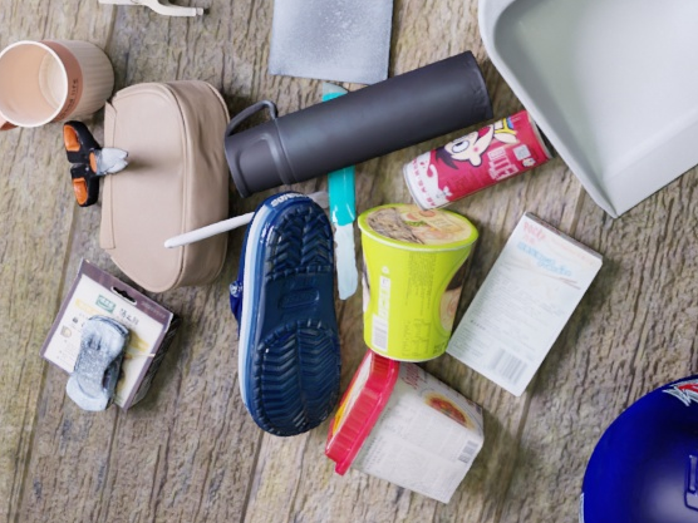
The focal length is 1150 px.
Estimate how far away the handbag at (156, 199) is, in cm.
112.8
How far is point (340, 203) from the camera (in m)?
1.07
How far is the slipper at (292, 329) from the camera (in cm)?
110.5
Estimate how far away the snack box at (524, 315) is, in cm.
108.7
